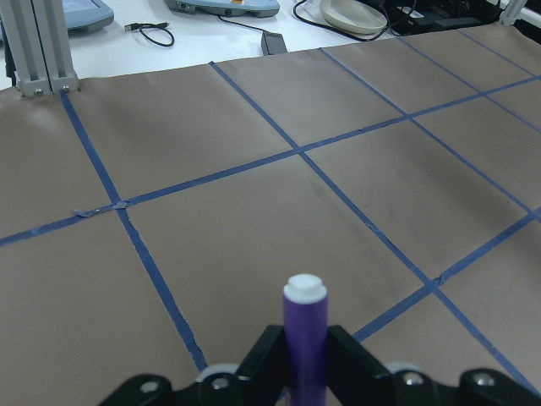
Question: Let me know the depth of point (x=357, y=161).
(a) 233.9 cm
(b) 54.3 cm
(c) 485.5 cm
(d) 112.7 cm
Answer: (b)

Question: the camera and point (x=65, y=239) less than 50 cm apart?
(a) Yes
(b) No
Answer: (a)

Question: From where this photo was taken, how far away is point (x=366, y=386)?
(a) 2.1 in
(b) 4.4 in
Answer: (b)

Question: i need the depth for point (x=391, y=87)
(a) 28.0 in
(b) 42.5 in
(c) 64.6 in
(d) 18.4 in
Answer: (a)

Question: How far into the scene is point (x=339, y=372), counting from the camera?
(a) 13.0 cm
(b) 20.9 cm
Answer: (a)

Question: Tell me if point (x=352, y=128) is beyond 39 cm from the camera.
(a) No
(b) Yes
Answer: (b)

